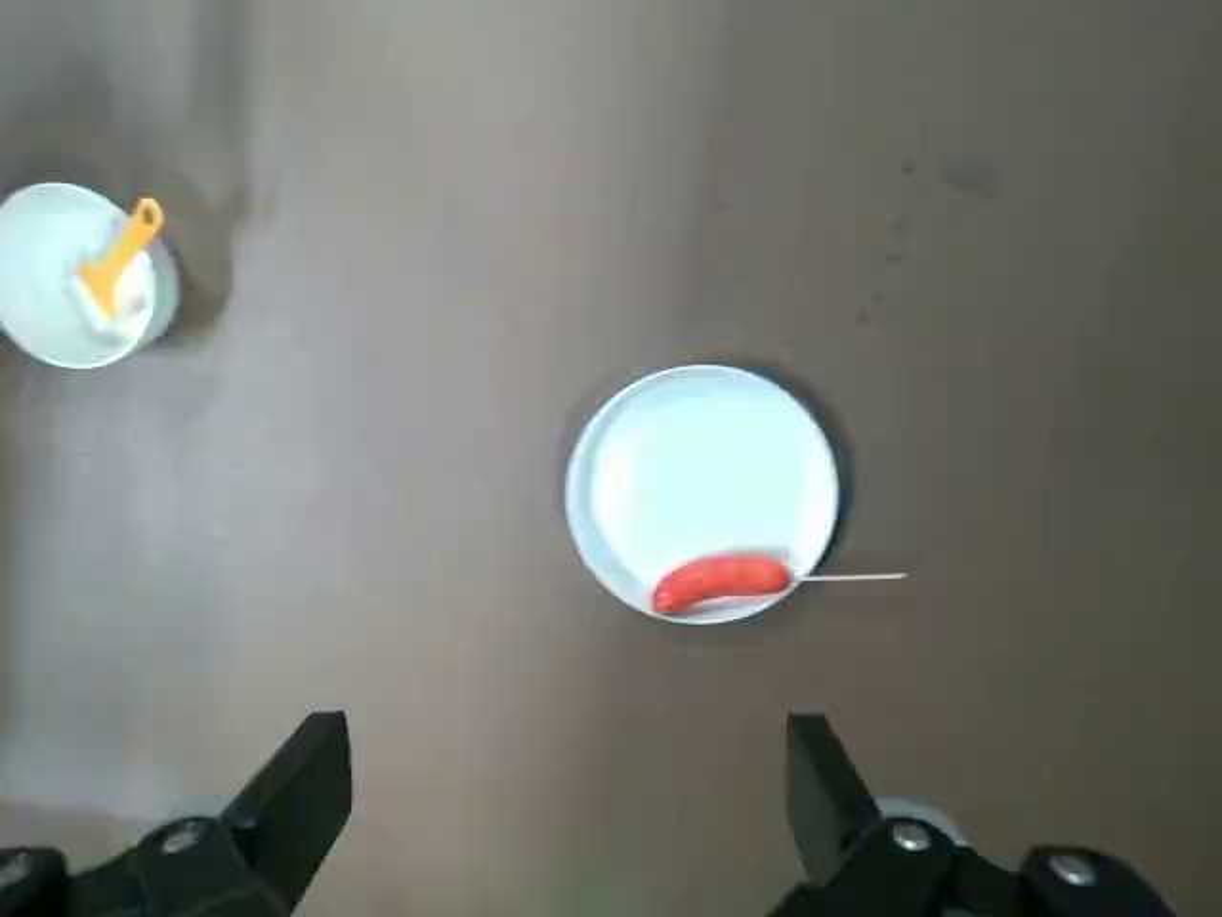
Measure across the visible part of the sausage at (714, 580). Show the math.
True size: about 9.2 cm
Edge pixels: (654, 593), (785, 565)
Size in pixels = sqrt((785 - 654)^2 + (593 - 565)^2) = 134 px
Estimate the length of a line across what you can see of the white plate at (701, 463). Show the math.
True size: about 18.9 cm
Edge pixels: (566, 494), (839, 494)
Size in pixels = 839 - 566 = 273 px
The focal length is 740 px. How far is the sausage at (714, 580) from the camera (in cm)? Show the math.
Distance = focal length * true size / size in pixels = 740 * 9.2 / 134 = 50.8 cm
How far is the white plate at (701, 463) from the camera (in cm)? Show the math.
Distance = focal length * true size / size in pixels = 740 * 18.9 / 273 = 51.2 cm
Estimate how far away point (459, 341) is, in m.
0.519
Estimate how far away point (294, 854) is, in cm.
11.4
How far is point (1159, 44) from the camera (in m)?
0.453
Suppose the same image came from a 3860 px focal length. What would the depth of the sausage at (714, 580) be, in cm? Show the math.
Distance = focal length * true size / size in pixels = 3860 * 9.2 / 134 = 265.0 cm
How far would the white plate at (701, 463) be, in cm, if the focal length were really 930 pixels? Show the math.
Distance = focal length * true size / size in pixels = 930 * 18.9 / 273 = 64.4 cm
